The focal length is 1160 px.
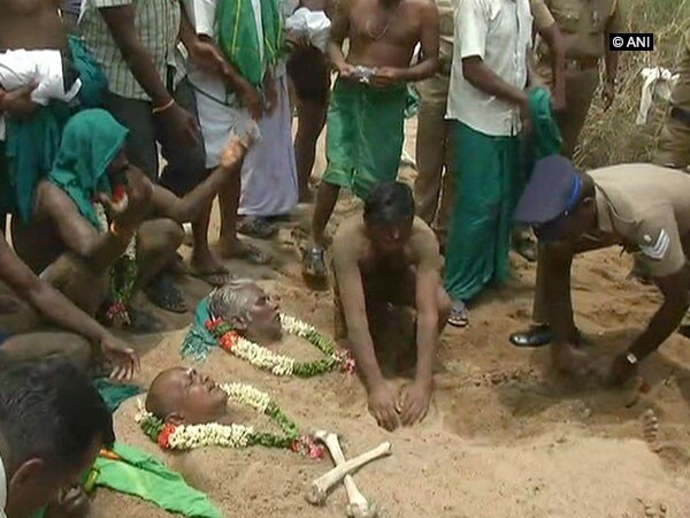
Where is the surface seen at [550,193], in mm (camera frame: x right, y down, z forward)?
(779, -246, 4391)

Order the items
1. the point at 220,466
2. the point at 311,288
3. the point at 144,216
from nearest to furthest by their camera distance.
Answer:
the point at 220,466
the point at 144,216
the point at 311,288

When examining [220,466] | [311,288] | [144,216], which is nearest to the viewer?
[220,466]

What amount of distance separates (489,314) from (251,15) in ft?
6.11

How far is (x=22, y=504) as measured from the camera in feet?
8.40

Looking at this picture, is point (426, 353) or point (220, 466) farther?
point (426, 353)

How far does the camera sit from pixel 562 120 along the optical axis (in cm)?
627

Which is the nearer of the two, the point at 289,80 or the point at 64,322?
the point at 64,322

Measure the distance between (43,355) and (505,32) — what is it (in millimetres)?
2667

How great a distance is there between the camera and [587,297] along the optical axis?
602 centimetres

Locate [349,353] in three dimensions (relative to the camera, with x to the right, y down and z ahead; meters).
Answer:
(0.02, 0.41, 5.05)

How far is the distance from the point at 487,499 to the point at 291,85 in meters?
3.53

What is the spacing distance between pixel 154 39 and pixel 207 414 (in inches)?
67.0

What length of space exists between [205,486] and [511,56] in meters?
2.62

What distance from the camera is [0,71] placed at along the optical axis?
4375mm

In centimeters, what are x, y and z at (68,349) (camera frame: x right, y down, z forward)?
(-100, 33, 417)

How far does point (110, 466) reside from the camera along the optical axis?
3793 mm

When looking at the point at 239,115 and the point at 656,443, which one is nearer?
the point at 656,443

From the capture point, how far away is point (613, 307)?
586 centimetres

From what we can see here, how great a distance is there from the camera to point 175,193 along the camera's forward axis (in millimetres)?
5398

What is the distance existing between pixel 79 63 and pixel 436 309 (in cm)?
181

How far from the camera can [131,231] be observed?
433 centimetres

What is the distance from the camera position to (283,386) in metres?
4.83
